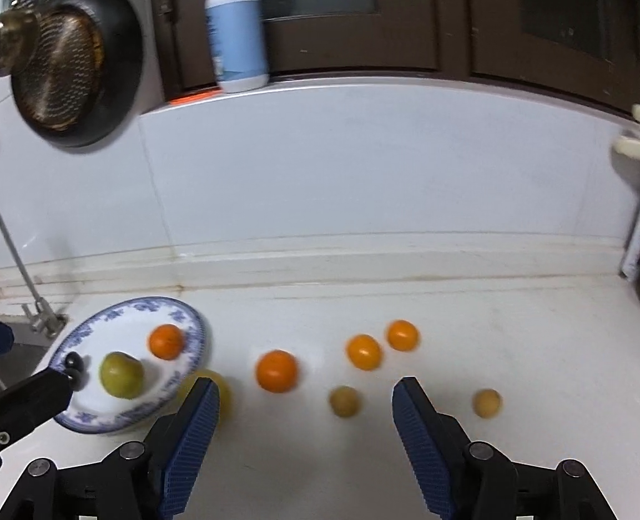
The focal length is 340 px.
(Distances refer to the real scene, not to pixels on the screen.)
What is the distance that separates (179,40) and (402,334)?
1.469 feet

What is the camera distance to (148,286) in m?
0.46

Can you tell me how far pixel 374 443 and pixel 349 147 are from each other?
0.980 feet

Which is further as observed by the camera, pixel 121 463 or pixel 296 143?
pixel 296 143

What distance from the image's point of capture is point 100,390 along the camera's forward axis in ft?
0.97

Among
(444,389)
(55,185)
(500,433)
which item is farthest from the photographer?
(55,185)

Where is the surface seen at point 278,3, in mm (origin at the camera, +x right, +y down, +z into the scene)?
(-47, -325, 340)

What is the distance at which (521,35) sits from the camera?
0.33 meters

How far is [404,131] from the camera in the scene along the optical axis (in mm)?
355

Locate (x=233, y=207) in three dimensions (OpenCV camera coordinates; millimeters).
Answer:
(-105, -66, 409)

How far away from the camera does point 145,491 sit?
57mm

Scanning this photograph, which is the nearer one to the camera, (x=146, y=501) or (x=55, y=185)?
(x=146, y=501)

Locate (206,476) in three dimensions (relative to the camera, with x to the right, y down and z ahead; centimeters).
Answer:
(-9.0, 17.3, 22.4)

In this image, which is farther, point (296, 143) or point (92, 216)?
point (92, 216)

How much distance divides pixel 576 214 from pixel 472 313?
9.08 inches

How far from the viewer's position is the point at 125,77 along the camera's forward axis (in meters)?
0.30

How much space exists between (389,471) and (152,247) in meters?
0.41

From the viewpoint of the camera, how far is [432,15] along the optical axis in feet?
1.09

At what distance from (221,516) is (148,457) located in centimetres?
19.5

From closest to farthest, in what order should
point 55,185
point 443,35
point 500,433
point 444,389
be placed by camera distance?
point 500,433 → point 444,389 → point 443,35 → point 55,185

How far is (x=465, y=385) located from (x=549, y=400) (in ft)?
0.31

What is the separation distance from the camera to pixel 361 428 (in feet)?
0.86

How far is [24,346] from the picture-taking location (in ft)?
1.26
